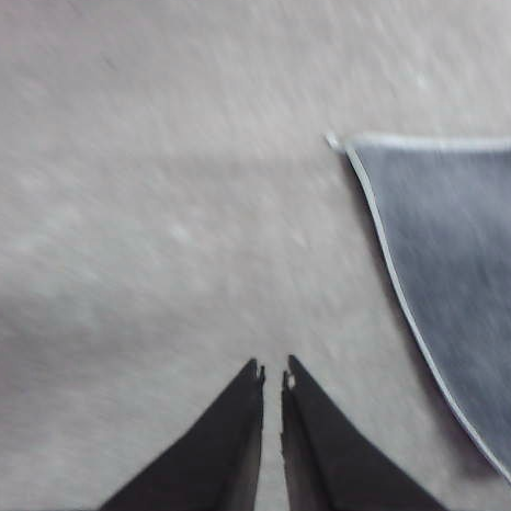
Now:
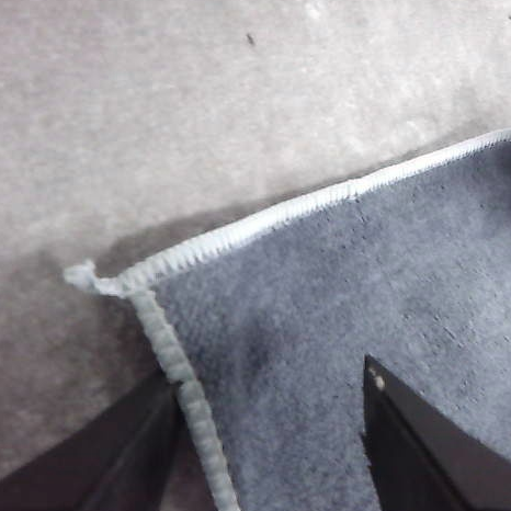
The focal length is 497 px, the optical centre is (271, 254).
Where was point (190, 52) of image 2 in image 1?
[366, 90]
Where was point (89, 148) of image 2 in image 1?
[334, 112]
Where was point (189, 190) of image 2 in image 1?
[365, 131]
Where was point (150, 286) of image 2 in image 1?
[354, 150]
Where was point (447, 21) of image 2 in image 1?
[493, 94]
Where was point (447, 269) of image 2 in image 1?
[487, 194]
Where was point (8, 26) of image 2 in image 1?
[313, 76]
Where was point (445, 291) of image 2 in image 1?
[485, 202]
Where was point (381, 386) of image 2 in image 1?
on the gripper
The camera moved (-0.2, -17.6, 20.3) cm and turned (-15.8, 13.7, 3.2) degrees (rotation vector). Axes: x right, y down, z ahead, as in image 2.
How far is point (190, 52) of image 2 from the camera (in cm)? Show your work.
In image 1: (366, 90)
Lens distortion: small
Corrected for the turn = (366, 90) rotated by (15.8, -13.7, -3.2) degrees = (236, -81)
Disparity in y = -81 − 52 = -133 px
Pixels from centre = -81 − 254 = -335 px
Depth = (focal length × move down − pixels from centre × move ahead) ÷ disparity = (497 × (-17.6) − (-335) × 20.3) ÷ (-133) = (-8747.2 − (-6800.5)) ÷ (-133) = -1946.7 ÷ (-133) = 14.6 cm
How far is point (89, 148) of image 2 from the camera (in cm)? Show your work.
In image 1: (334, 112)
Lens distortion: small
Corrected for the turn = (334, 112) rotated by (15.8, -13.7, -3.2) degrees = (201, -54)
Disparity in y = -54 − 148 = -202 px
Pixels from centre = -54 − 254 = -308 px
Depth = (focal length × move down − pixels from centre × move ahead) ÷ disparity = (497 × (-17.6) − (-308) × 20.3) ÷ (-202) = (-8747.2 − (-6252.4)) ÷ (-202) = -2494.8 ÷ (-202) = 12.4 cm
